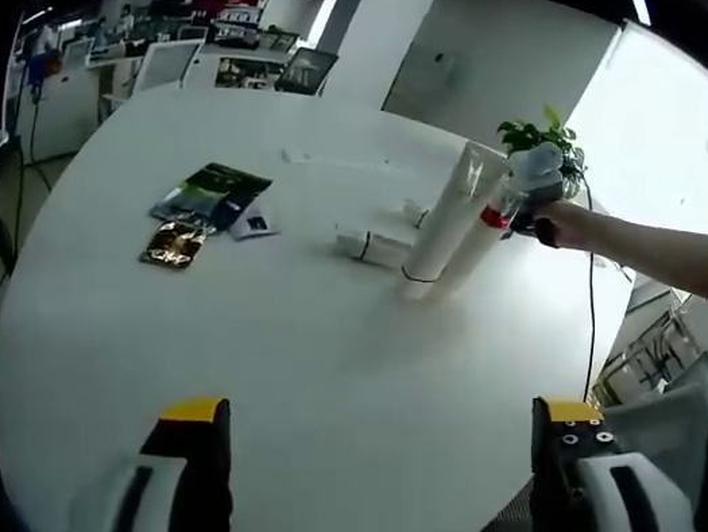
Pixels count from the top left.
### What depth does the camera see point 387,87 at? Reply in plain English.
Somewhere near 101.0 inches.

### Estimate the distance from the camera to point 463,469. Reply in plain English.
Looks like 7.4 inches.

### closer one? the tall tube located at 440,224 / point 328,242
Reply in plain English.
the tall tube located at 440,224

### Compare point 254,353 with point 428,38: which one is closer to the camera? Reply in plain English.
Going with point 254,353.

### I'd like the distance from the camera to point 223,282. Reply in plain English.
The camera is 10.2 inches from point 223,282.

### Please report the distance between the lens and point 258,205. Reply in plain English.
Estimated at 14.1 inches.

